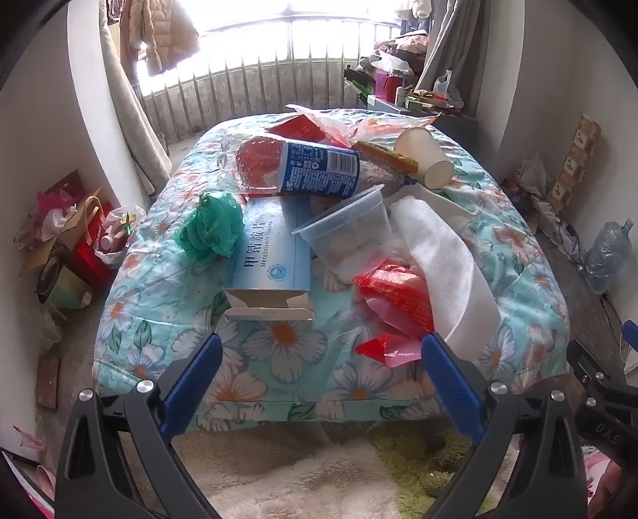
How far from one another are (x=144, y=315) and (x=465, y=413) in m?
0.269

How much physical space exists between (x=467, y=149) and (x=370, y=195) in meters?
1.444

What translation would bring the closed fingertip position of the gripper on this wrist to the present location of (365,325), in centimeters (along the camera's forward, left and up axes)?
(6.7, -3.9, -1.2)

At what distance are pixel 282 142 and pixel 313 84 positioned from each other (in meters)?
2.247

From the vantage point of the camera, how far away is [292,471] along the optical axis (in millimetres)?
164

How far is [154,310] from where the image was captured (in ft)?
0.682

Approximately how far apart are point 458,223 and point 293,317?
212 mm

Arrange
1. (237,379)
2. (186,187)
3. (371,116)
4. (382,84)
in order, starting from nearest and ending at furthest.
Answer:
(237,379), (186,187), (371,116), (382,84)

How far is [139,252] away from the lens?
0.847ft

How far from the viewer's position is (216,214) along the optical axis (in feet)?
0.576

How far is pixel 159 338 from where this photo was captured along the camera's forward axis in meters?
0.189

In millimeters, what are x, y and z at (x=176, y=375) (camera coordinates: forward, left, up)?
(70, 51, -38)

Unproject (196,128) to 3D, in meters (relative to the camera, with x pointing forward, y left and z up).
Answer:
(1.929, 1.222, 1.396)

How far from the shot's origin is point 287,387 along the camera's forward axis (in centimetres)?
17.7

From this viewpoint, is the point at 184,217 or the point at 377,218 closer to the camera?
the point at 377,218

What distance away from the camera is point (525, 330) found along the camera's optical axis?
18.5 cm

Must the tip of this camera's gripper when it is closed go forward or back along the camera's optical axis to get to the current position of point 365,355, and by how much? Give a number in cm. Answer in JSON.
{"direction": "forward", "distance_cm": 5.5}

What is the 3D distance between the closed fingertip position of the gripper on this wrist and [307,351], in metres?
0.066

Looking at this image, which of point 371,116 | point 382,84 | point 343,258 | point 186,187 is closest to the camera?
point 343,258

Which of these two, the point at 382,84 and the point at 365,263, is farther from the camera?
the point at 382,84

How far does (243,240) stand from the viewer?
21.7cm

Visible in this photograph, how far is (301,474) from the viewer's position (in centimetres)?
16.2

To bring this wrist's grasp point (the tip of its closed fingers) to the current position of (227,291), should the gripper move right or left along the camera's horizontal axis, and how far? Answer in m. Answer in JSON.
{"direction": "left", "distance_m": 0.072}

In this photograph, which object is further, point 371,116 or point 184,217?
point 371,116

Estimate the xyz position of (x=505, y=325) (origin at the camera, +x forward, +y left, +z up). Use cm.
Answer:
(19.2, -19.0, -5.8)

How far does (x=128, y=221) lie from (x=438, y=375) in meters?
1.213

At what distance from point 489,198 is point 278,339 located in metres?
0.361
